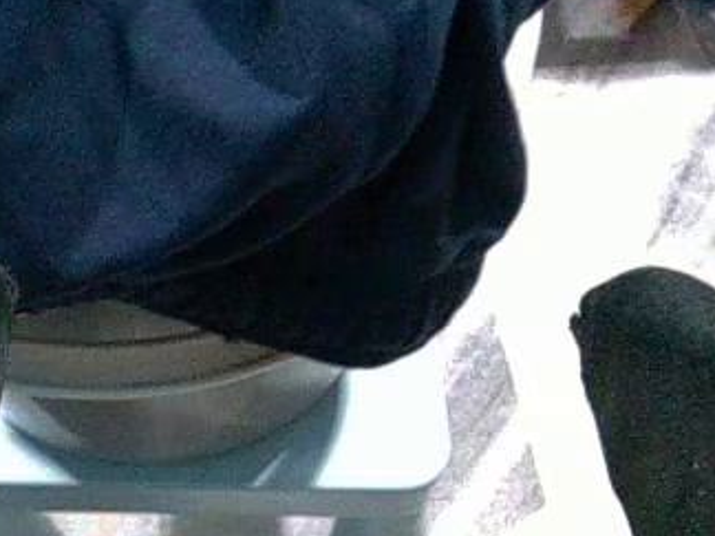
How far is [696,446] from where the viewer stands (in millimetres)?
86

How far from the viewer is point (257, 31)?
167mm

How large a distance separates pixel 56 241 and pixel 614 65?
0.976 m

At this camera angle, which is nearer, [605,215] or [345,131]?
[345,131]

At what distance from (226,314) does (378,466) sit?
26.9cm

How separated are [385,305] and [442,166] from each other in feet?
0.163

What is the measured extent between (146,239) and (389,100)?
5.4cm

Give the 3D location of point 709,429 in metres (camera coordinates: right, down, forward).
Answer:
(0.031, 0.014, 0.084)

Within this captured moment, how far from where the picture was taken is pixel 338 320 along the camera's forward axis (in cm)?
24.4

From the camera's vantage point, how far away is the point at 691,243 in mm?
921

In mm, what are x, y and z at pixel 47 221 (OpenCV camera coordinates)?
(-61, -9, 170)

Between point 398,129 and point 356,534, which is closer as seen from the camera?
point 398,129

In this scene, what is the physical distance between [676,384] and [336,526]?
533mm

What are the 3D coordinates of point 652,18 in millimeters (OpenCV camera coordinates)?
(340, -292, 1108)

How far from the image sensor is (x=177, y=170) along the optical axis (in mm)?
166

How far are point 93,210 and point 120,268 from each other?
0.013 m

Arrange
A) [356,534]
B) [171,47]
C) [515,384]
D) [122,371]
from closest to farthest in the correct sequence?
[171,47], [122,371], [356,534], [515,384]

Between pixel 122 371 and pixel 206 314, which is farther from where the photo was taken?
pixel 122 371

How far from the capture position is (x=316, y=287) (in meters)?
0.237

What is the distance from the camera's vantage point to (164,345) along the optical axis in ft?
0.903

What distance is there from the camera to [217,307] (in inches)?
9.14

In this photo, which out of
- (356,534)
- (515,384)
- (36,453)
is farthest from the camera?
(515,384)

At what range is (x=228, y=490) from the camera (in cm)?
46.9
